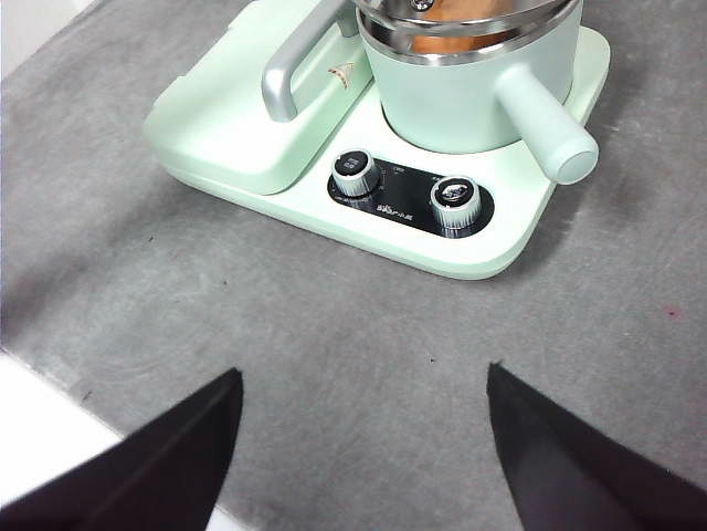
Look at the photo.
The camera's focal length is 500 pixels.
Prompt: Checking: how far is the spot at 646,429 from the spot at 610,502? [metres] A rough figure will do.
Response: approximately 0.27 m

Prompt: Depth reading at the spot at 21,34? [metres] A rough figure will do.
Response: approximately 0.77 m

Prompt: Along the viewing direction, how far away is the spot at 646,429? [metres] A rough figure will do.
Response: approximately 0.30 m

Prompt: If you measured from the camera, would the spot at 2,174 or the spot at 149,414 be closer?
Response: the spot at 149,414

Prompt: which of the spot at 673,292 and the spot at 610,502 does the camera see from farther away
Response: the spot at 673,292

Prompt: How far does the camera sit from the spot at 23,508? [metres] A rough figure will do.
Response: approximately 0.07 m

